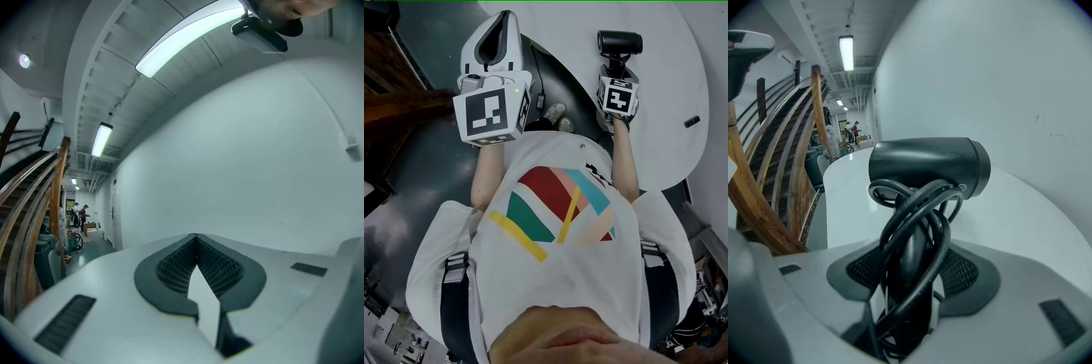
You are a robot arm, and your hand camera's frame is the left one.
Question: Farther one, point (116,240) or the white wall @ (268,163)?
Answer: Point (116,240).

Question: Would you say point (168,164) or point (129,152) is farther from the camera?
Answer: Point (129,152).

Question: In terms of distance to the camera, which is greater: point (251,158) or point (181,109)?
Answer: Point (181,109).

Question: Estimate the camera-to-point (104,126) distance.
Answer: 140.1cm.

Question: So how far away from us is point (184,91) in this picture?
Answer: 121.2cm.

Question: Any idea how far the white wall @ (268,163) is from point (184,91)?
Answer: 142.5cm.

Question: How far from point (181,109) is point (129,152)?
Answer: 159.7cm.

